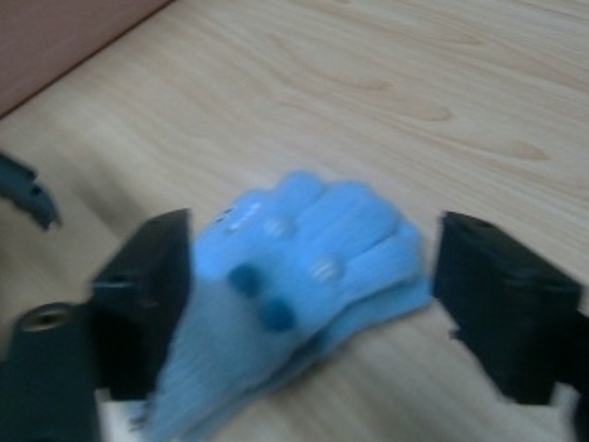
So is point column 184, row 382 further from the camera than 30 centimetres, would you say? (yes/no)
No.
